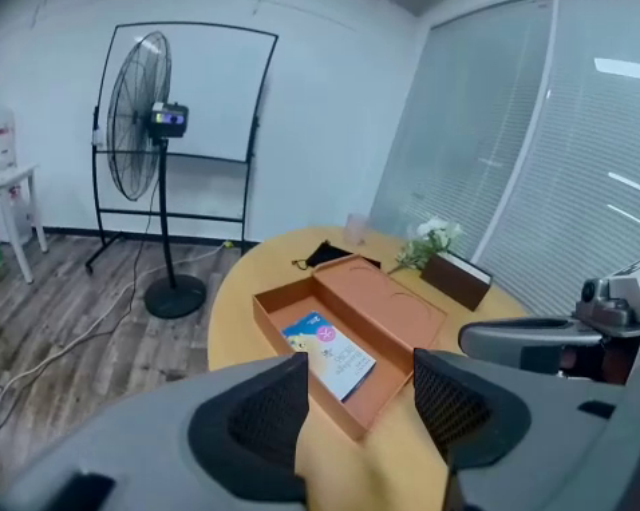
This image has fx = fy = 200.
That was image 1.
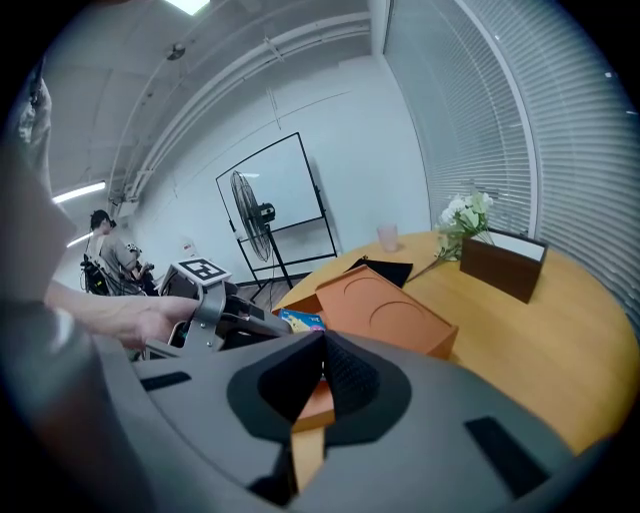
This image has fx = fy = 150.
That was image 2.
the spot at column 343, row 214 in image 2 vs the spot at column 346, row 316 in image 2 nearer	The spot at column 346, row 316 in image 2
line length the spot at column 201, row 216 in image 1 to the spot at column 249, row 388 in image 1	1.726 m
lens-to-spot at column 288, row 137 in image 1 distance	1.497 m
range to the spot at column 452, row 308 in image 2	0.241 m
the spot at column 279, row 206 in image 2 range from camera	1.598 m
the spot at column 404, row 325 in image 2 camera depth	0.185 m
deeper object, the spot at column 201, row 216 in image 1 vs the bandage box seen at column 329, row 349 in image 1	The spot at column 201, row 216 in image 1
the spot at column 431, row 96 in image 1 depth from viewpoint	1.069 m
